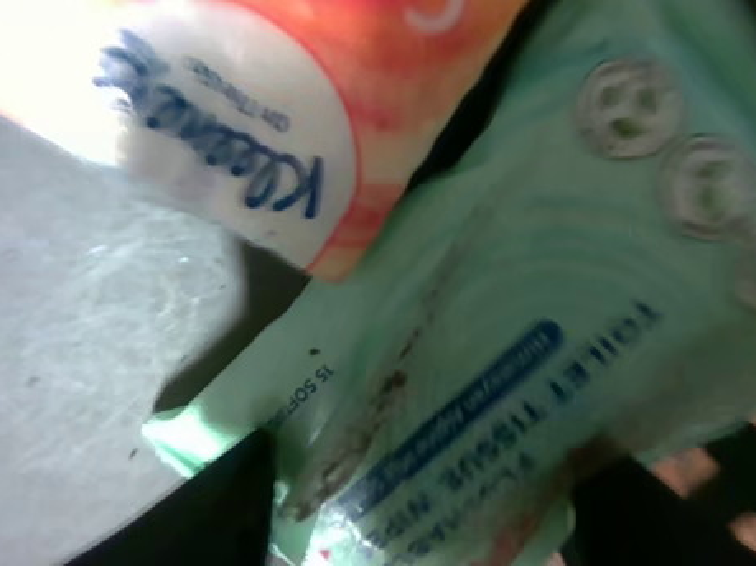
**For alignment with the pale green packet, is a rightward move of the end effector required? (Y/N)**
Y

